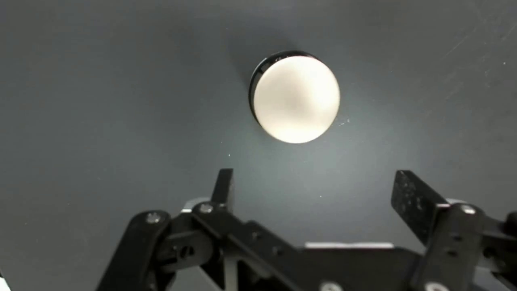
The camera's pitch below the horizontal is 73 deg.
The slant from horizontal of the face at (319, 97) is 1 deg.
